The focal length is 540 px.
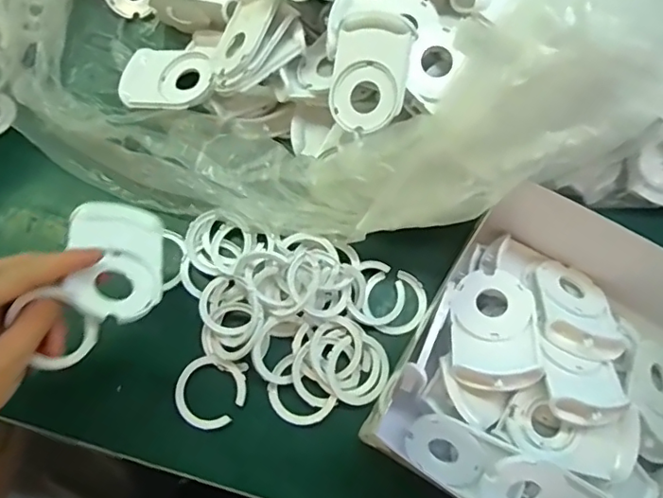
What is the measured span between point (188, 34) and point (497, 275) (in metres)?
0.349

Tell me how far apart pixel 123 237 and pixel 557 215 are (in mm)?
313

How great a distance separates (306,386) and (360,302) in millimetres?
76

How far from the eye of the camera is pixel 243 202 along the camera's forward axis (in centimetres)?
43.8

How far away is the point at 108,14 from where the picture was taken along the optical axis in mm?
517

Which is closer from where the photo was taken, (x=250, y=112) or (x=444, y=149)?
(x=444, y=149)

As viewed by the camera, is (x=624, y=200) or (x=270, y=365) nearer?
(x=270, y=365)

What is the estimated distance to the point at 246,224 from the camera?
0.434 m

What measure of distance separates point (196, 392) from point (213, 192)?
0.501ft

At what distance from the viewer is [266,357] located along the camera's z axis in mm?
408

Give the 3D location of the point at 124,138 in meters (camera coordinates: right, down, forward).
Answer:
(-0.171, -0.091, 0.450)

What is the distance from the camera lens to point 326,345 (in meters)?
0.402

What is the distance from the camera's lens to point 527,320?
37.4 centimetres

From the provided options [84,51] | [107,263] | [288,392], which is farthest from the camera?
[84,51]

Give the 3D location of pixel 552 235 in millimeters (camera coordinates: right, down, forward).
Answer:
(171, -11, 420)

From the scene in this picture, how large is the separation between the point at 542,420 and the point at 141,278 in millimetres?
288

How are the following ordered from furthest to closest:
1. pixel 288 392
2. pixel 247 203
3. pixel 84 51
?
pixel 84 51
pixel 247 203
pixel 288 392

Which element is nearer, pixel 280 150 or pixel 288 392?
pixel 288 392

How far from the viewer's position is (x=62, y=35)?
1.631ft

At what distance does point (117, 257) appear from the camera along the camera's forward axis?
1.155 feet

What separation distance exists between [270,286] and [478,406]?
171mm

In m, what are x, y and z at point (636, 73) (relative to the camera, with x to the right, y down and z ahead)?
(0.207, -0.119, 0.369)

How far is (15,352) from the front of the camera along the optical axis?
1.014 feet
